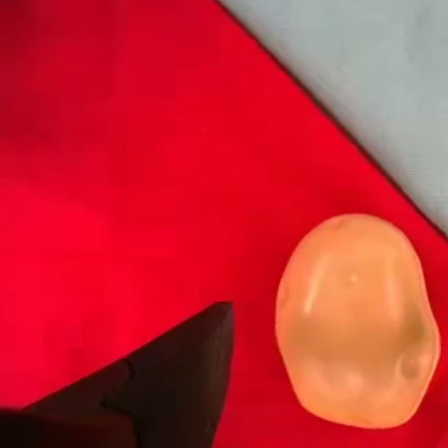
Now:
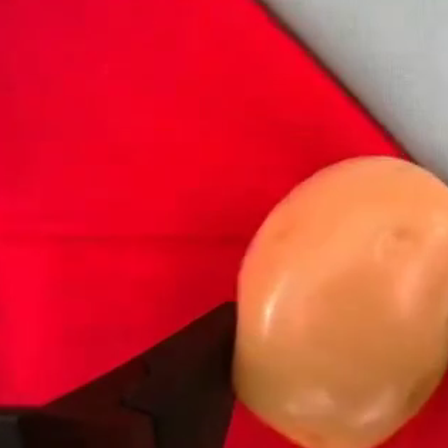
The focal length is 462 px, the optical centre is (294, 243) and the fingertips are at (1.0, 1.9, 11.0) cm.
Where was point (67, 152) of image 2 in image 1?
[162, 198]
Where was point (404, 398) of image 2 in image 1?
[411, 379]
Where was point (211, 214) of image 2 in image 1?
[262, 242]
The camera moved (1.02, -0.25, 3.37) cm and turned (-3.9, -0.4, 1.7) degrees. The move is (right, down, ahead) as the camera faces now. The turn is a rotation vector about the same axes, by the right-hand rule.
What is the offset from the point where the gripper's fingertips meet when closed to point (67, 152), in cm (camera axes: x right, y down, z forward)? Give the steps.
In image 1: (162, 198)
Lens distortion: small
With the camera's turn undone = (162, 198) rotated by (3.9, 0.4, -1.7) degrees = (163, 170)
Disparity in x = 163 − 67 = 96 px
Pixels from centre = 163 − 294 = -131 px
Depth = (focal length × move right − pixels from centre × move ahead) / disparity = (462 × 1.02 − (-131) × 3.37) / 96 = (471.24 − (-441.47)) / 96 = 912.71 / 96 = 9.5 cm
Right of the camera = (x − centre x) × depth / focal length = (67 − 294) × 9.5 / 462 = -4.7 cm
Down from the camera = (y − centre y) × depth / focal length = (152 − 243) × 9.5 / 462 = -1.9 cm
Offset = (right, down, depth) − fingertips = (-4.7, -1.9, 9.5) − (1.0, 1.9, 11.0) = (-5.7, -3.8, -1.5) cm
If I closed now, would that point be between the fingertips? no
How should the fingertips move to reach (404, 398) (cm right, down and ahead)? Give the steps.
In image 1: (411, 379)
Lens distortion: small
With the camera's turn undone = (411, 379) rotated by (3.9, 0.4, -1.7) degrees = (416, 342)
Disparity in y = 342 − 398 = -56 px
Pixels from centre = 342 − 243 = 99 px
Depth = (focal length × move down − pixels from centre × move ahead) / disparity = (462 × (-0.25) − 99 × 3.37) / (-56) = (-115.5 − 333.63) / (-56) = -449.13 / (-56) = 8.0 cm
Right of the camera = (x − centre x) × depth / focal length = (404 − 294) × 8.0 / 462 = 1.9 cm
Down from the camera = (y − centre y) × depth / focal length = (398 − 243) × 8.0 / 462 = 2.7 cm
Offset = (right, down, depth) − fingertips = (1.9, 2.7, 8.0) − (1.0, 1.9, 11.0) = (0.9, 0.8, -3.0) cm
If I closed now, would that point be between the fingertips? maybe
